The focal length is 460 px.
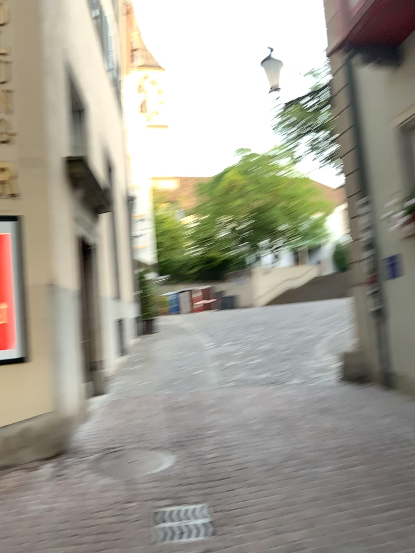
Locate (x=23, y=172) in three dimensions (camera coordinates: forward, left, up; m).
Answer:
(4.78, 1.90, 1.05)

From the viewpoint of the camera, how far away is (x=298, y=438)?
4477 millimetres

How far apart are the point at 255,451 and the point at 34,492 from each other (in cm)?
191

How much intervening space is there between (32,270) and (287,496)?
318 cm

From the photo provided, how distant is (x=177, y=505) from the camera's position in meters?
3.41

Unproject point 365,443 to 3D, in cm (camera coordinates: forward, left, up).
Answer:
(422, -143, -153)

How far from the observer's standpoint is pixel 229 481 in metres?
3.73

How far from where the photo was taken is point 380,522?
2904 millimetres

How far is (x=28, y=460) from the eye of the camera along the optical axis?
14.2ft

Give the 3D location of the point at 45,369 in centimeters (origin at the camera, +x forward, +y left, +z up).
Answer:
(473, 166, -96)

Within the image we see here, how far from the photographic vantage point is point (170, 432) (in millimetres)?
4953

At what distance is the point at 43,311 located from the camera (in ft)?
15.5

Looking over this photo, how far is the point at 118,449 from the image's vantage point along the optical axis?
14.9ft

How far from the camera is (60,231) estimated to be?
482 cm
